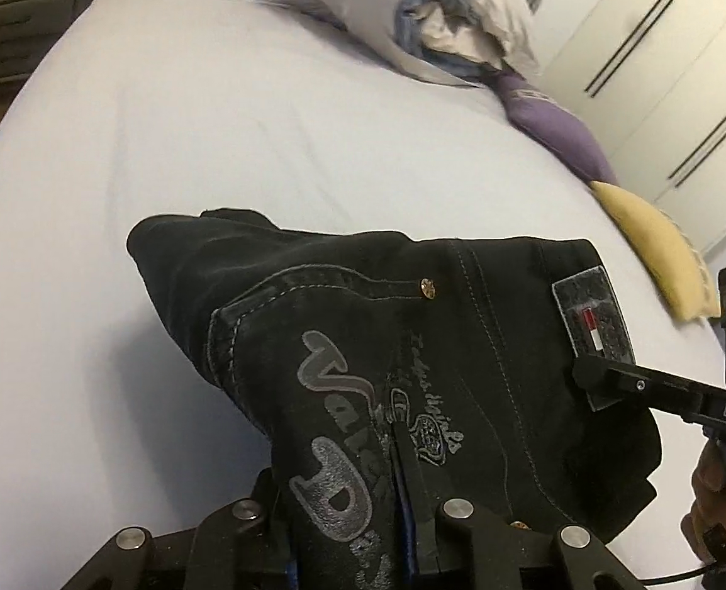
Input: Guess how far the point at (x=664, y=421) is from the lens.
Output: 42.5 centimetres.
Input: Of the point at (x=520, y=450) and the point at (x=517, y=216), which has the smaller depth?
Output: The point at (x=520, y=450).
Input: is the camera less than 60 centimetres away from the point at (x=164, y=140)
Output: Yep.
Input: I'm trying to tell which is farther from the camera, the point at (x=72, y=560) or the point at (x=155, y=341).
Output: The point at (x=155, y=341).
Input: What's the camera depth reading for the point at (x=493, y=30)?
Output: 79.3 centimetres.
